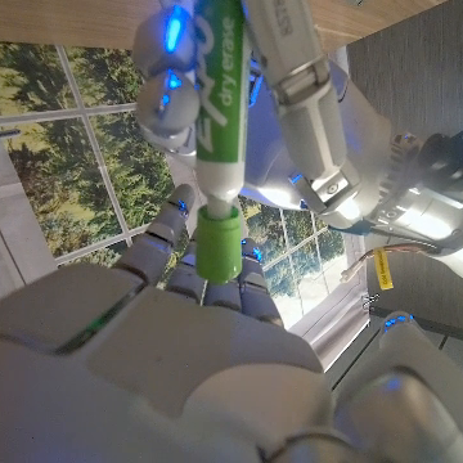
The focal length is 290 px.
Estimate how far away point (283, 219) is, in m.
0.813
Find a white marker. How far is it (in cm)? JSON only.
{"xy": [219, 89], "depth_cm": 7.9}
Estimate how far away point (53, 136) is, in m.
0.441
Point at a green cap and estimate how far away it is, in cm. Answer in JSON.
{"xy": [216, 243], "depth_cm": 9.7}
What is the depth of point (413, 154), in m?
0.171
